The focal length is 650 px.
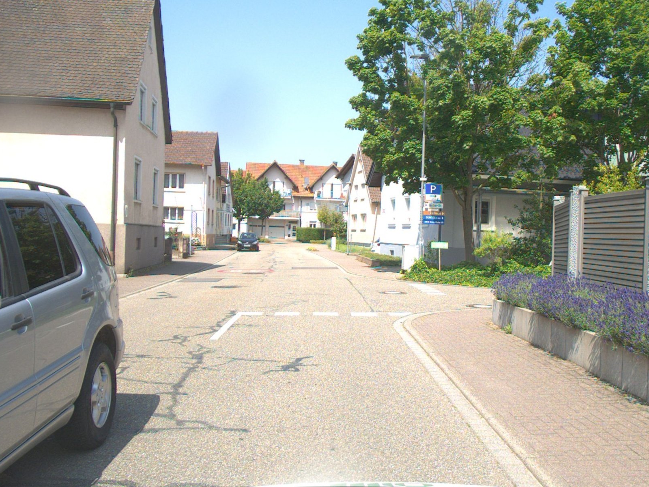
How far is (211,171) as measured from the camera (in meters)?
54.3

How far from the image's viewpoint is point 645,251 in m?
7.44

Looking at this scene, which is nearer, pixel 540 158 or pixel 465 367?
pixel 465 367

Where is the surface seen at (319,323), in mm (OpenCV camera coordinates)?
(-95, 1304, 11226)

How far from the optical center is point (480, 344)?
9.00 m

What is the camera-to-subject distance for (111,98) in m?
20.9

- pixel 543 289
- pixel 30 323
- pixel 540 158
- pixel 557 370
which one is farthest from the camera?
pixel 540 158

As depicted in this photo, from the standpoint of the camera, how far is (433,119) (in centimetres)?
2215

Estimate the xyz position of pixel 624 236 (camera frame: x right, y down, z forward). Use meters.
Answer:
(3.68, -0.08, 7.93)

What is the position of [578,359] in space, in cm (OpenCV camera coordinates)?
(296, 129, 755)

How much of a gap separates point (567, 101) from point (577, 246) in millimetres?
17318

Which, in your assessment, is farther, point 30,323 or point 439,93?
point 439,93

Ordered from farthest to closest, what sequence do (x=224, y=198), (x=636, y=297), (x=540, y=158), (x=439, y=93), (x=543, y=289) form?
1. (x=224, y=198)
2. (x=540, y=158)
3. (x=439, y=93)
4. (x=543, y=289)
5. (x=636, y=297)

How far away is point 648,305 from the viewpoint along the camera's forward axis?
6152 mm

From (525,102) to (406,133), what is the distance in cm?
456

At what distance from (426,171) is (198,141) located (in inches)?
1283

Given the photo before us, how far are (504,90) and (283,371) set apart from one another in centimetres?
1608

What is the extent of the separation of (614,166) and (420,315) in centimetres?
420

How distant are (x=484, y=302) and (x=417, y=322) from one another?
15.5ft

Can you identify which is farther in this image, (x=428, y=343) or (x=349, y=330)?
(x=349, y=330)

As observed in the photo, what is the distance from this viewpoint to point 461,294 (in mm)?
16989

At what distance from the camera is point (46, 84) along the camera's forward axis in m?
21.1

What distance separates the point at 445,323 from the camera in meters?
11.3
